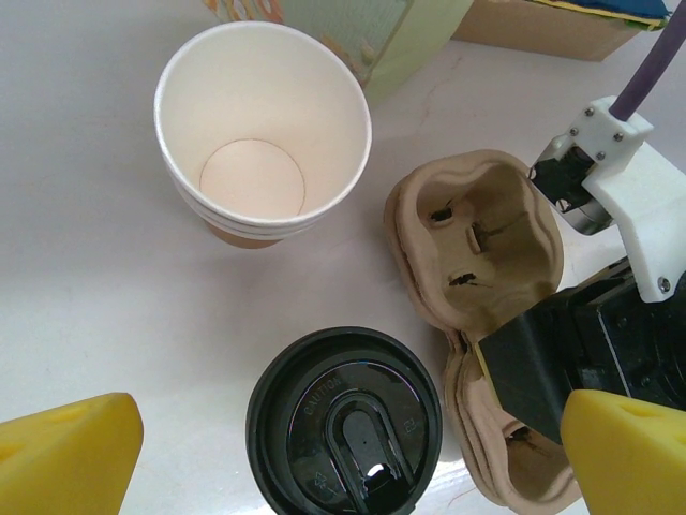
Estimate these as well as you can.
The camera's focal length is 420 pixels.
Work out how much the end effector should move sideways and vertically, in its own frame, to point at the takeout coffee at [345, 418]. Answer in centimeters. Left: 0.1 cm and down: 6.1 cm.
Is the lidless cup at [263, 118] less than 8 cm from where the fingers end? No.
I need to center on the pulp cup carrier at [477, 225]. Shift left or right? Right.
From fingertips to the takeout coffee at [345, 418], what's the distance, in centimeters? Around 8.3 cm.
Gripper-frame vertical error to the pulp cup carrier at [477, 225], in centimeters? Down: 3.7 cm.
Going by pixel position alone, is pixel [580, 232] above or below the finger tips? Above.
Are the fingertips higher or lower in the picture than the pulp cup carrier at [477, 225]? Lower.
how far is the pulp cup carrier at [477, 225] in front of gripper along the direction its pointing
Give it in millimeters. Around 209 mm.
